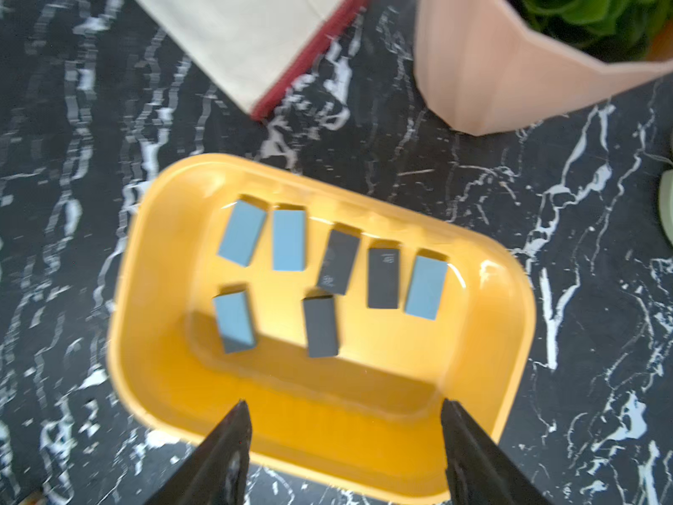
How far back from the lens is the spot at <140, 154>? 23.3 centimeters
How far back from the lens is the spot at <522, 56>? 11.2 centimeters
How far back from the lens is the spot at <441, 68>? 16.0 centimeters
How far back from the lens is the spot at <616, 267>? 22.2 centimeters
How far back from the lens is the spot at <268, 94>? 21.6 centimeters
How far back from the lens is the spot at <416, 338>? 22.9 centimeters
